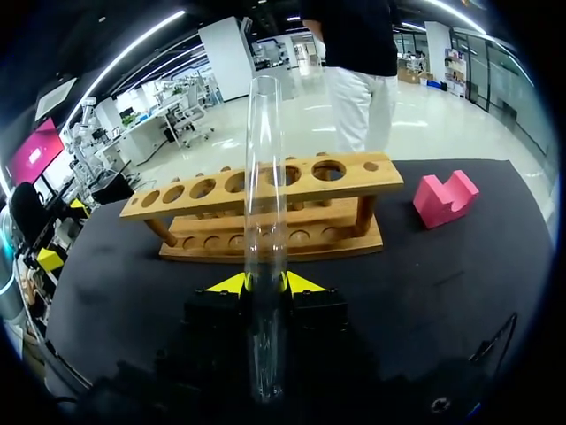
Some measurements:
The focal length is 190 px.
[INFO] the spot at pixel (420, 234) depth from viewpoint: 14.5 centimeters
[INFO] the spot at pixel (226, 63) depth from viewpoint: 358.7 centimeters
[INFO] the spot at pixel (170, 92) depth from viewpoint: 332.6 centimeters
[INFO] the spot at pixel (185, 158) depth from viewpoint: 236.9 centimeters
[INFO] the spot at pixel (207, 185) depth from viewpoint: 13.7 centimeters
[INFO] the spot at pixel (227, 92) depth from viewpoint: 417.3 centimeters
